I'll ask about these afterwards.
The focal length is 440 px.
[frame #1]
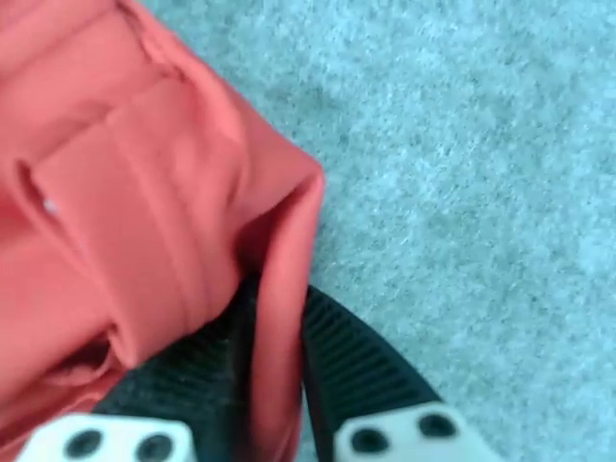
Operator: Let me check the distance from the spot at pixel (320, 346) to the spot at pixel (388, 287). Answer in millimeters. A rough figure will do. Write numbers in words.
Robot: fifty millimetres
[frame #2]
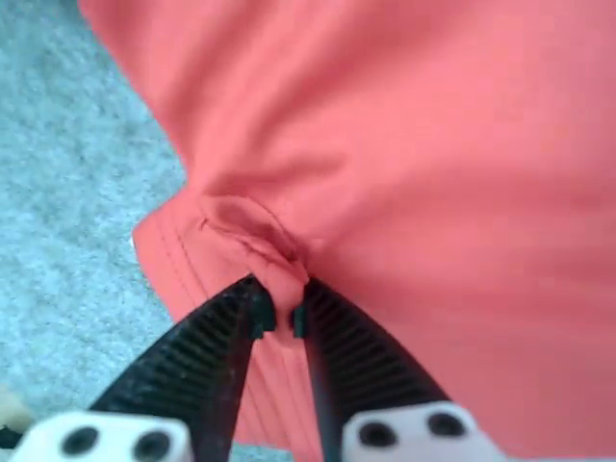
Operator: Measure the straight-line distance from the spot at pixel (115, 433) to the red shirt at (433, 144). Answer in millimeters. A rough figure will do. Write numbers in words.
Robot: ninety-five millimetres
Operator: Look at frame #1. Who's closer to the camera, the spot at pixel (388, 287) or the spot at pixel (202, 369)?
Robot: the spot at pixel (202, 369)
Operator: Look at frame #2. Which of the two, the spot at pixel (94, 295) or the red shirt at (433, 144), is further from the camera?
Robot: the spot at pixel (94, 295)
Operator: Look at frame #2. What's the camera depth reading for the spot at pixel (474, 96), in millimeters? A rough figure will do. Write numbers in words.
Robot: one hundred eight millimetres
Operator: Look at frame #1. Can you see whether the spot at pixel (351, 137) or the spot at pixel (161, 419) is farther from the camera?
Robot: the spot at pixel (351, 137)
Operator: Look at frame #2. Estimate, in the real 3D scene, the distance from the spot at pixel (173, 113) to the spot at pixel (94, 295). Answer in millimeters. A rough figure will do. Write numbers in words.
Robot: eighty-one millimetres
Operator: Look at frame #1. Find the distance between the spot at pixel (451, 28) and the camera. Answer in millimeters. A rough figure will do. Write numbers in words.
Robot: one hundred thirty-six millimetres
